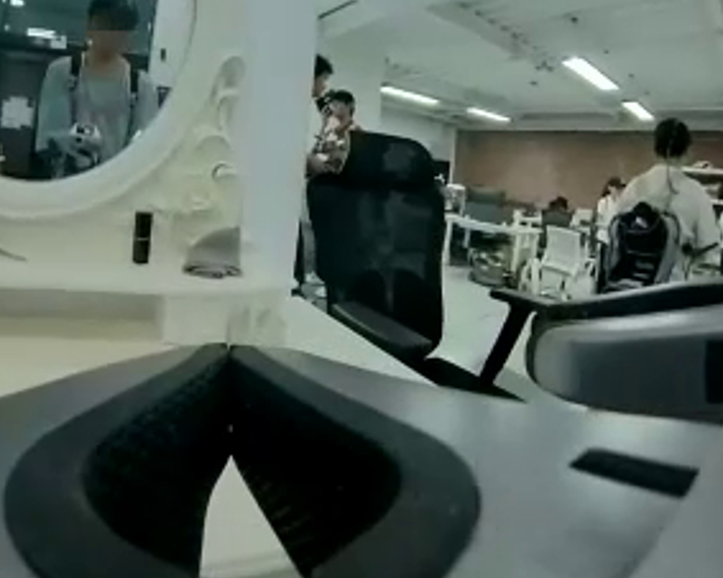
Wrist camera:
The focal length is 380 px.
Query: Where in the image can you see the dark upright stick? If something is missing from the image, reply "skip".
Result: (139, 239)
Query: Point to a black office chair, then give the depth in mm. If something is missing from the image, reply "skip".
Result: (384, 249), 1192 millimetres
